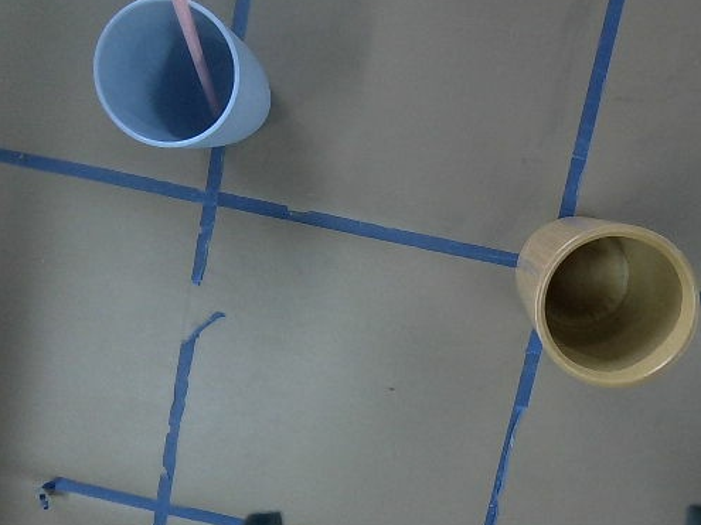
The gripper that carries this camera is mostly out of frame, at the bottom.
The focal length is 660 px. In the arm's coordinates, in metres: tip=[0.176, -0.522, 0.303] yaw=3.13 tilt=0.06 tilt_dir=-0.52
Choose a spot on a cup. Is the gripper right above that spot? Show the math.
Cup: at (606, 289)
Where the gripper would land: (474, 333)
Offset right in the image ≈ 0.089 m
Offset up in the image ≈ 0.031 m
Image right, in the arm's axes = (cos(yaw), sin(yaw)) = (cos(3.13), sin(3.13)) = (-1.000, 0.012)
Image up, in the arm's axes = (-sin(yaw), cos(yaw)) = (-0.012, -1.000)
Move = offset right * image right + offset up * image up = 0.089 * (-1.000, 0.012) + 0.031 * (-0.012, -1.000) = (-0.089, -0.030) m
New position = tip + move = (0.176, -0.522) + (-0.089, -0.030) = (0.087, -0.552) m
Distance to move = sqrt((-0.089)^2 + (-0.030)^2) = 0.094 m
Lined up (within 0.02 m)? 0.094 >= 0.02, so no
